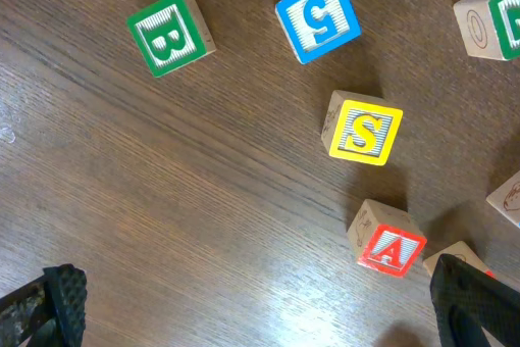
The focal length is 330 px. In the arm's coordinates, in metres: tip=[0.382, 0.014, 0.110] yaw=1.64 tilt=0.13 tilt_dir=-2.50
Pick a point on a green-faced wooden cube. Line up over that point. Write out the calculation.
Green-faced wooden cube: pixel (516, 14)
Where the gripper would land: (260, 153)
Error right in the image: about 0.111 m
Error up in the image: about 0.079 m
Image right, in the arm's axes = (cos(yaw), sin(yaw)) = (cos(1.64), sin(1.64)) = (-0.069, 0.998)
Image up, in the arm's axes = (-sin(yaw), cos(yaw)) = (-0.998, -0.069)
Move = error right * image right + error up * image up = 0.111 * (-0.069, 0.998) + 0.079 * (-0.998, -0.069) = (-0.087, 0.105) m
Goal = tip + move = (0.382, 0.014) + (-0.087, 0.105) = (0.295, 0.119) m
Distance to move = sqrt((-0.087)^2 + 0.105^2) = 0.136 m
Lined up before moving (within 0.02 m)? 0.136 >= 0.02, so no
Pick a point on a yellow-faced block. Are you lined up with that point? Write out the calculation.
Yellow-faced block: pixel (362, 122)
Where the gripper would land: (260, 153)
Error right in the image: about 0.051 m
Error up in the image: about 0.029 m
Image right, in the arm's axes = (cos(yaw), sin(yaw)) = (cos(1.64), sin(1.64)) = (-0.069, 0.998)
Image up, in the arm's axes = (-sin(yaw), cos(yaw)) = (-0.998, -0.069)
Move = error right * image right + error up * image up = 0.051 * (-0.069, 0.998) + 0.029 * (-0.998, -0.069) = (-0.032, 0.049) m
Goal = tip + move = (0.382, 0.014) + (-0.032, 0.049) = (0.350, 0.063) m
Distance to move = sqrt((-0.032)^2 + 0.049^2) = 0.059 m
Lined up (within 0.02 m)? 0.059 >= 0.02, so no
